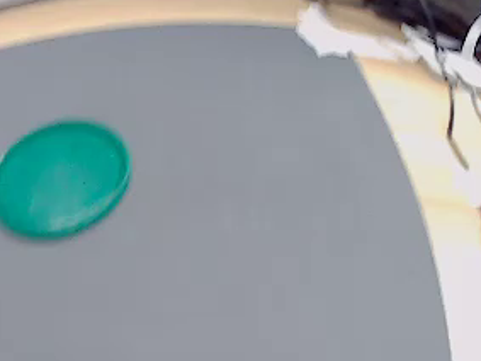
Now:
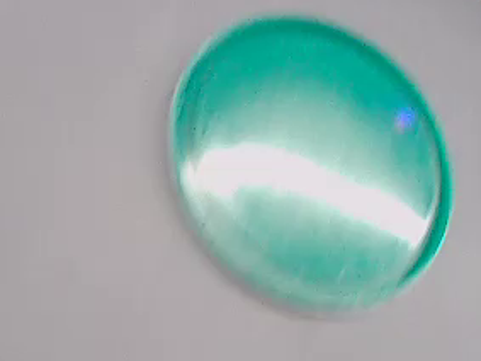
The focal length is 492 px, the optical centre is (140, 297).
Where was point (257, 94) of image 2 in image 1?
[29, 159]
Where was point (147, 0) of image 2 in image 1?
out of view
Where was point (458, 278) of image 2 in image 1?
[142, 209]
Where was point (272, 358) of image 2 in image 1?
[31, 264]
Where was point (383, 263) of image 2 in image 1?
[83, 211]
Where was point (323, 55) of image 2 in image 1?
[65, 129]
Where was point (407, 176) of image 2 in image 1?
[102, 170]
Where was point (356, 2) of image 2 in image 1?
[100, 90]
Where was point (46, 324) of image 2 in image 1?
out of view
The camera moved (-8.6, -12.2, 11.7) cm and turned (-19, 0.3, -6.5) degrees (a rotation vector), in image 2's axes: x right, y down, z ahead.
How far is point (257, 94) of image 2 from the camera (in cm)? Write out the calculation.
Same point in image 1: (29, 159)
Lens distortion: too large to triangulate
Depth ≈ 11.7 cm
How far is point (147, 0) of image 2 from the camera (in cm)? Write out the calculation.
Same point in image 1: out of view, so can't triangulate
Depth ≈ 12.5 cm
